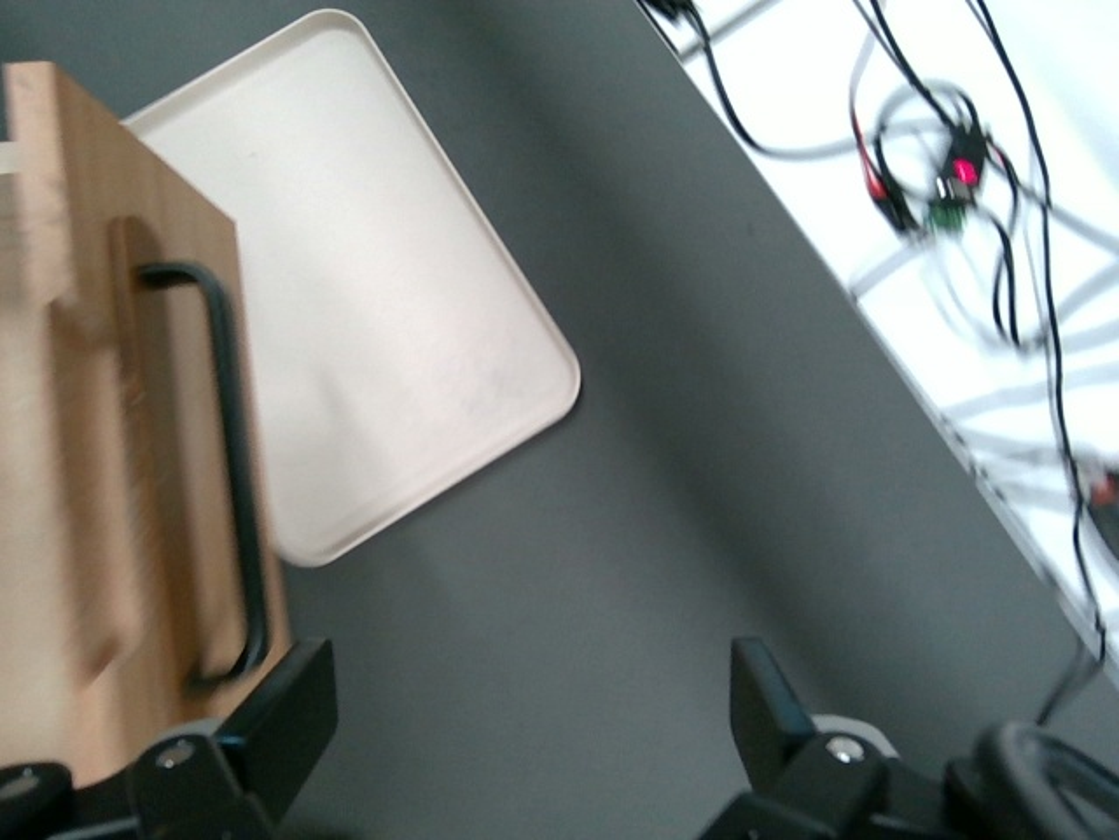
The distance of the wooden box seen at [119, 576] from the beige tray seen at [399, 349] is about 29.7 cm.
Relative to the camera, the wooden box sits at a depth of 25.9 cm.
